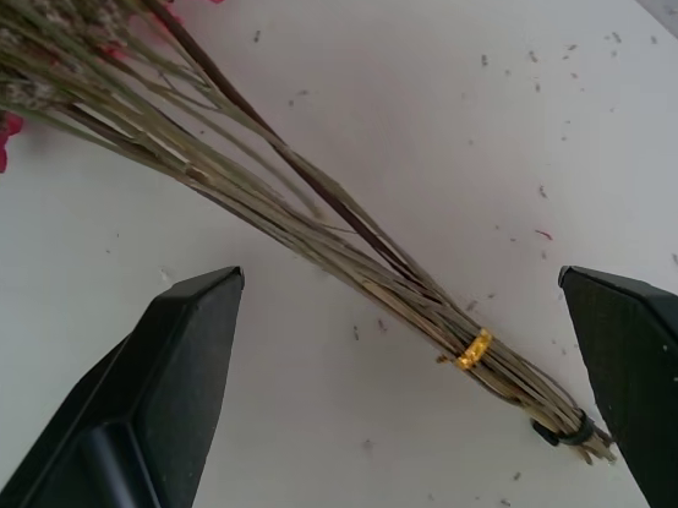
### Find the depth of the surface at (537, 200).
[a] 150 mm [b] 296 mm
a

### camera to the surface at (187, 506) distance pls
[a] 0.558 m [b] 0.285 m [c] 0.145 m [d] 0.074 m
d

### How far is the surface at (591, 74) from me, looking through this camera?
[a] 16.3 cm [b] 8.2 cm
a

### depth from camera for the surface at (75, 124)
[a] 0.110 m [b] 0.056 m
a

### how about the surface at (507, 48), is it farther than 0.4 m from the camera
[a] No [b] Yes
a

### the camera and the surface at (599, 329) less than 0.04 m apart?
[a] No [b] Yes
a

